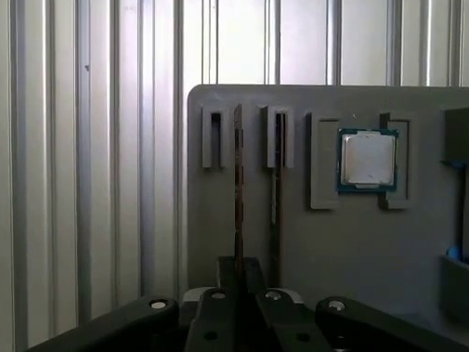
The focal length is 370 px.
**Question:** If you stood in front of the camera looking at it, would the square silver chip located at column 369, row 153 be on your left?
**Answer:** yes

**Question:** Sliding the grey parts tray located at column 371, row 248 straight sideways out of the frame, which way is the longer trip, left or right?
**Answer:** left

